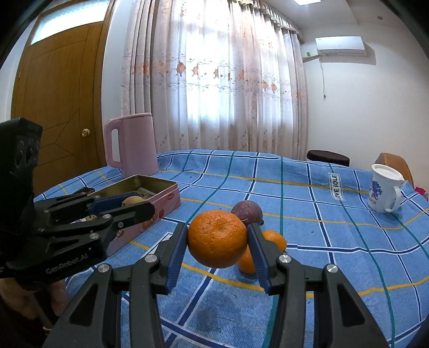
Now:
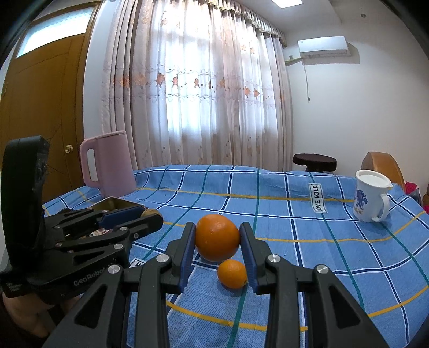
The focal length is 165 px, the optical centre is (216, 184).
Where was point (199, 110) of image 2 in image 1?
[218, 100]
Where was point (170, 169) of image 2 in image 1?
[195, 153]
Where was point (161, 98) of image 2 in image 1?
[181, 86]
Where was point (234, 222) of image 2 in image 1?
[261, 204]
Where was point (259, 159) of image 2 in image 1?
[274, 152]
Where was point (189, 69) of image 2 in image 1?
[209, 59]
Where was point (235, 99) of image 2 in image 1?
[253, 92]
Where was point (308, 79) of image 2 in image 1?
[325, 77]
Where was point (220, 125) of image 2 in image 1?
[238, 116]
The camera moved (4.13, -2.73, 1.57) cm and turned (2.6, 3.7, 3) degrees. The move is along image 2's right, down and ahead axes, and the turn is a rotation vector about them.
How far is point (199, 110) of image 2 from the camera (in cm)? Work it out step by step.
Same point in image 1: (218, 100)
Lens distortion: too large to triangulate
Depth ≈ 132.4 cm
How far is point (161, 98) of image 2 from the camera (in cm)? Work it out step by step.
Same point in image 1: (181, 86)
Lens distortion: too large to triangulate
Depth ≈ 105.3 cm
